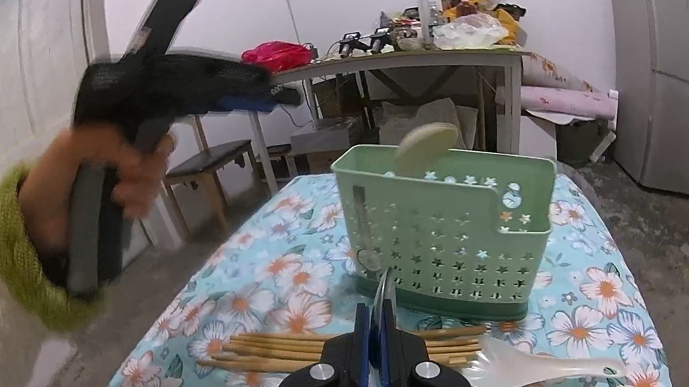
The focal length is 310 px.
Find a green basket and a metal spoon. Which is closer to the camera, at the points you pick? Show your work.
Green basket: at (449, 228), depth: about 22.5 cm
Metal spoon: at (386, 287), depth: about 12.3 cm
Compare the depths: 12.3 < 22.5
Closer: metal spoon
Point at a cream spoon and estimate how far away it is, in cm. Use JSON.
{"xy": [427, 147], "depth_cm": 24.5}
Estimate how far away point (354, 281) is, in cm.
33.3
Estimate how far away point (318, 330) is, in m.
0.277
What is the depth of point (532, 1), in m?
1.367
